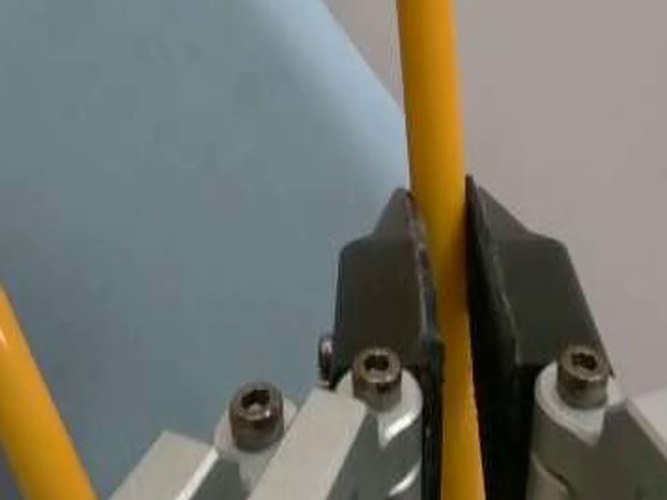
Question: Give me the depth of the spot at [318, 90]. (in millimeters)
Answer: 507 mm

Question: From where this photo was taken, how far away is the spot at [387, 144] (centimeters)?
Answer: 50.9 cm

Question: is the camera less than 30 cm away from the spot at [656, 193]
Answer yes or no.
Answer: no

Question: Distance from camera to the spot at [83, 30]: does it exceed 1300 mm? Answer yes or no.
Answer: no

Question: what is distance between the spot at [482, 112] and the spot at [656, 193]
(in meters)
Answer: 0.177 m

